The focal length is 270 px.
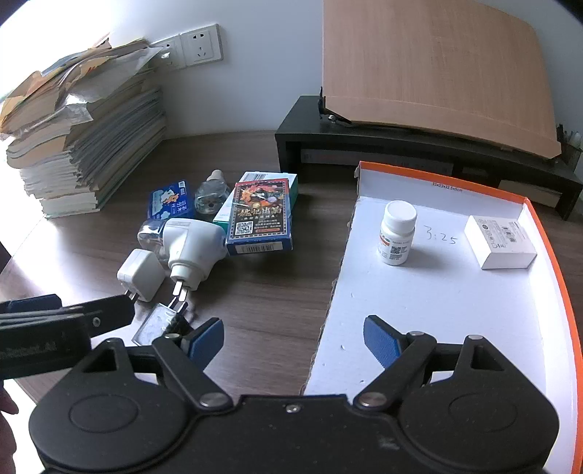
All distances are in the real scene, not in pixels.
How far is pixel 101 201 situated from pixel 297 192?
0.361m

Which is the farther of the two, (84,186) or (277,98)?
(277,98)

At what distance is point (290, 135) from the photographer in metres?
0.320

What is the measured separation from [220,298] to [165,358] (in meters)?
0.185

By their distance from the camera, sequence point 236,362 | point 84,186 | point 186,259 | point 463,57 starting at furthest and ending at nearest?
point 84,186
point 463,57
point 186,259
point 236,362

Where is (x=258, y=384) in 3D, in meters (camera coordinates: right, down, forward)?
(-0.028, 0.101, 0.196)

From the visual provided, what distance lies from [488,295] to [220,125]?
1.944 ft

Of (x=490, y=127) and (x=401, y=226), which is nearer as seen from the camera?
(x=401, y=226)

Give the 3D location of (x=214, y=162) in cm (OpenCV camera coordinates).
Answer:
(-14.1, -16.5, 45.2)

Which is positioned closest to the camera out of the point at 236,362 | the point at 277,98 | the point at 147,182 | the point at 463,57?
the point at 236,362

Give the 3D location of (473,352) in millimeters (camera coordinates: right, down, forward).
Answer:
(59, 32, 72)

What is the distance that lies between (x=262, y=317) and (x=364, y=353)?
0.306 feet

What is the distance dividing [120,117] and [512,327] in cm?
66.5

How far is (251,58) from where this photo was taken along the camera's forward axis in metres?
0.428

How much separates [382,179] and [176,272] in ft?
0.835

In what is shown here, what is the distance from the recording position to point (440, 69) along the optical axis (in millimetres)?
277

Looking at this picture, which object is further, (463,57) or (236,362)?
(463,57)

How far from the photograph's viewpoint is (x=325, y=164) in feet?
1.336

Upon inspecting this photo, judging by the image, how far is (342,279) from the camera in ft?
0.838

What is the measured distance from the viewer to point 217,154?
475 mm

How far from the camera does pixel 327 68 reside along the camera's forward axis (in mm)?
313

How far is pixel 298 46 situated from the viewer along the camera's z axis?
1.307 ft

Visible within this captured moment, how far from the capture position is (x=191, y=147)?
0.522 meters
